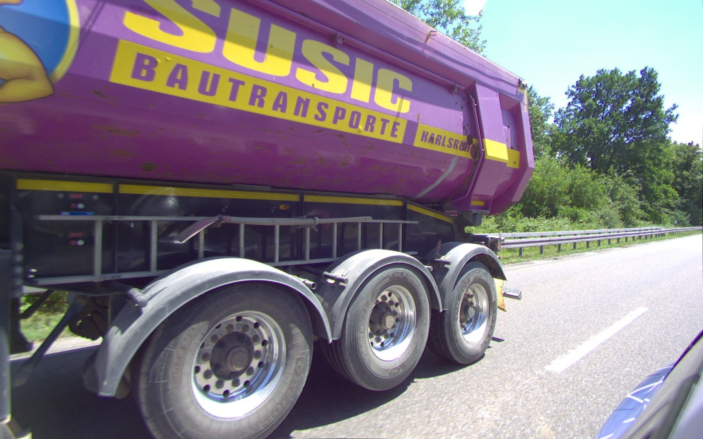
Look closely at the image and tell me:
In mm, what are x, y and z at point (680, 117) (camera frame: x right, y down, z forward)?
(44325, -12455, 48280)

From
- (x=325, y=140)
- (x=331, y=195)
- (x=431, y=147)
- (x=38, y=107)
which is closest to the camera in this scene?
(x=38, y=107)

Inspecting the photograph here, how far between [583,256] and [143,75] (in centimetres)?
1592

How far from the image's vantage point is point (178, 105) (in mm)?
1948

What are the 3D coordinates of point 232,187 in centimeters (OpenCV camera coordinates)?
(-80, -18, 254)

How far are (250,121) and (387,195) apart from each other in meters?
1.67

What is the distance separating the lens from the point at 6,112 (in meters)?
1.61

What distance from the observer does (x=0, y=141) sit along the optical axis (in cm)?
172

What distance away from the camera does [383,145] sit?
3026 mm

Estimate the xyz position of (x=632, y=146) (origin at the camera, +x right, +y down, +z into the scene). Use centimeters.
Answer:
(3893, -906, 4955)

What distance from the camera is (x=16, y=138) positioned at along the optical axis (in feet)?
5.65

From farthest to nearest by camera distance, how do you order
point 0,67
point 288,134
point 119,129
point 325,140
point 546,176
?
point 546,176, point 325,140, point 288,134, point 119,129, point 0,67

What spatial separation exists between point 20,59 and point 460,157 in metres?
3.33

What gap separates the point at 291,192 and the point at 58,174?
1453mm

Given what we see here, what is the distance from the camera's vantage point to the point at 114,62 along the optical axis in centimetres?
170

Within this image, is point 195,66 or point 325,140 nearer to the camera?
point 195,66

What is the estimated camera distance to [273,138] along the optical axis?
2413 millimetres

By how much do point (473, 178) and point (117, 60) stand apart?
3.51m

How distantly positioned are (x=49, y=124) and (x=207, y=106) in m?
0.72

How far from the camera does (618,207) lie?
30.9 metres

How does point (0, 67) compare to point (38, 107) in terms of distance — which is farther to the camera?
point (38, 107)

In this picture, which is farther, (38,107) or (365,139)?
(365,139)

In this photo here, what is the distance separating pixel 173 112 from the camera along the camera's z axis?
6.37 ft
